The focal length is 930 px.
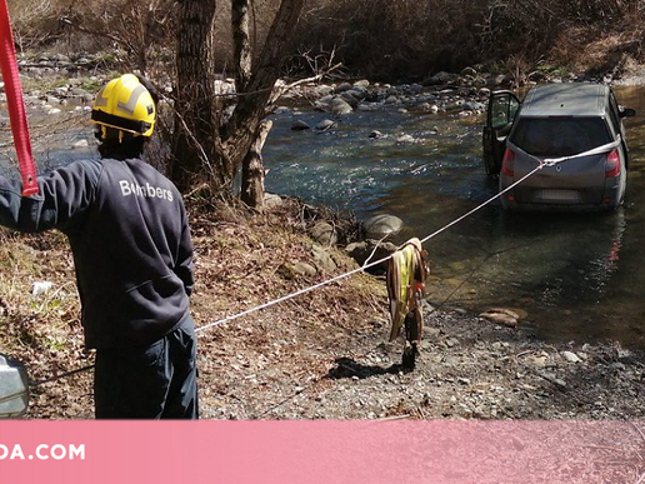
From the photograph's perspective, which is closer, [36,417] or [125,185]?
[125,185]

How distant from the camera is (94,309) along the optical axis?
412cm

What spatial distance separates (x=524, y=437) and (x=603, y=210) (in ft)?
27.1

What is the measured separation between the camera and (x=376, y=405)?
7100mm

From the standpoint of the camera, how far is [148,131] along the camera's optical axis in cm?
418

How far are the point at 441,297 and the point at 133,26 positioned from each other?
189 inches

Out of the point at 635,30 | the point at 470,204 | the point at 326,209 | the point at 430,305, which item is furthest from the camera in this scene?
the point at 635,30

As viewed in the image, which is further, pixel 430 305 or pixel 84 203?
pixel 430 305

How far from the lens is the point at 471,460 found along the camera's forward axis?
600 centimetres

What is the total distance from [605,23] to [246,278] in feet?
92.2

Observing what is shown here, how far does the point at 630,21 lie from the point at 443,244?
23.3m

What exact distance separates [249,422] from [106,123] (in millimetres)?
2873

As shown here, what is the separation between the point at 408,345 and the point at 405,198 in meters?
8.67

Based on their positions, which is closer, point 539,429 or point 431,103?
point 539,429

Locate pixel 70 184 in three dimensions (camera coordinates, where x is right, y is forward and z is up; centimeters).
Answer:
(-103, 379, 24)

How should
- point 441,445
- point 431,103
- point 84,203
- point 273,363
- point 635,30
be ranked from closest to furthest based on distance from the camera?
point 84,203 < point 441,445 < point 273,363 < point 431,103 < point 635,30

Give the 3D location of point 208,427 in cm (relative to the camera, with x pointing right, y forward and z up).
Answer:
(-62, 506, -101)

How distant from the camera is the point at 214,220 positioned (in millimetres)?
10579

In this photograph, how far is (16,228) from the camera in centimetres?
353

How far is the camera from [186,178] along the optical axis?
10.9m

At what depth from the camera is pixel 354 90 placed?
2902 cm

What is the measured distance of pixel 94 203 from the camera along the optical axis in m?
3.94

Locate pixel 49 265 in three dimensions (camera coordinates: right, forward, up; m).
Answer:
(-2.64, 8.94, -0.23)
